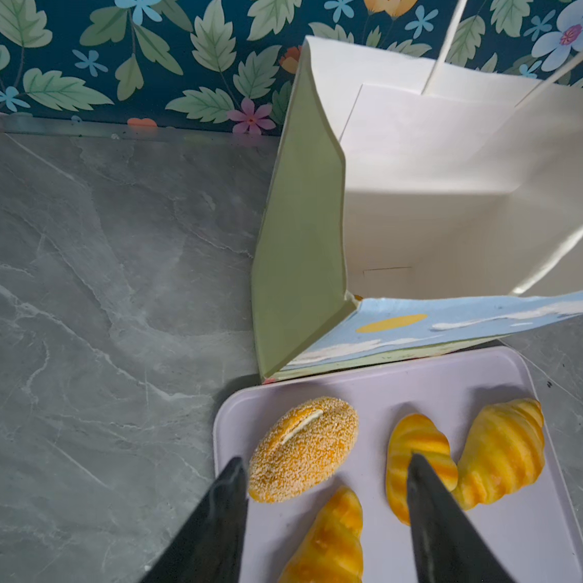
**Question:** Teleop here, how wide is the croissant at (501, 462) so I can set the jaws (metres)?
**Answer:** Approximately 0.082 metres

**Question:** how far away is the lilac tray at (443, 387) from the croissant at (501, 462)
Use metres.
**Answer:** Approximately 0.088 metres

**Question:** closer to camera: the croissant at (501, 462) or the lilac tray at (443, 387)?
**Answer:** The croissant

